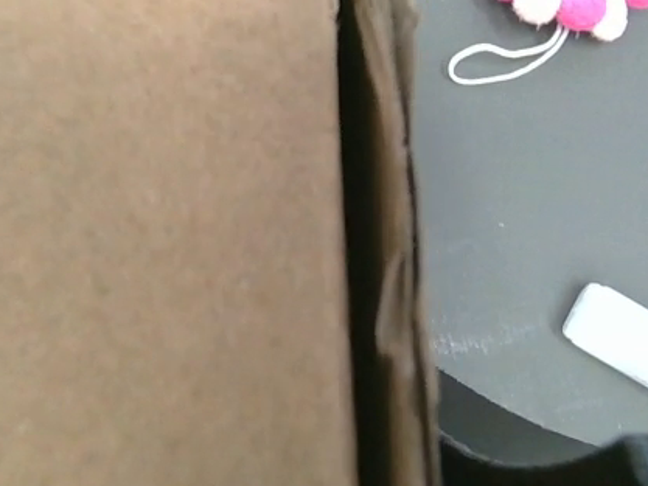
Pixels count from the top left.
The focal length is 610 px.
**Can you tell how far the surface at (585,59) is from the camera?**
I'd say 0.241 m.

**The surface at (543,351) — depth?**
Depth: 0.220 m.

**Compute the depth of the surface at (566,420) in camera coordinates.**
0.216 m, roughly.

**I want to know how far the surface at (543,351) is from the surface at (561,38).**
~0.119 m

